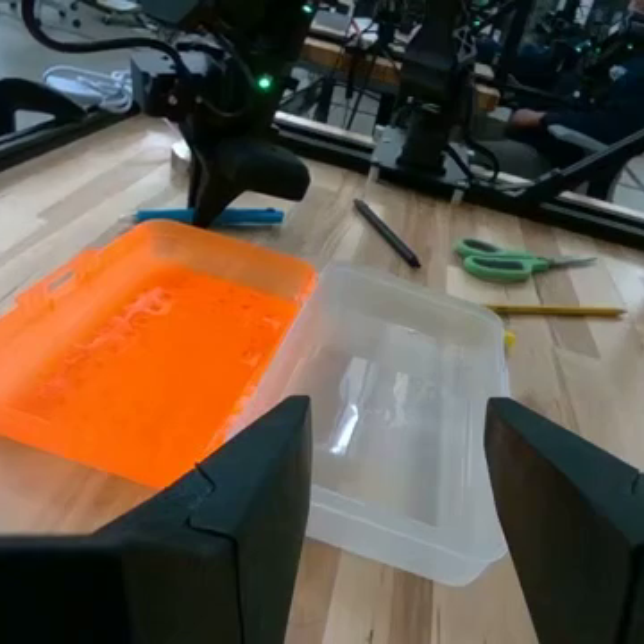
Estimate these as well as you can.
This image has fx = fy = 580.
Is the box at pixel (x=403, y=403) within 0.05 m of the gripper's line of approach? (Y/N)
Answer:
N
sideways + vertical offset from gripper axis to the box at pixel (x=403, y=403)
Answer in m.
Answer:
0.020 m to the right, 0.115 m down
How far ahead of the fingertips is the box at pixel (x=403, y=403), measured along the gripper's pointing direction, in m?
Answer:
about 0.232 m
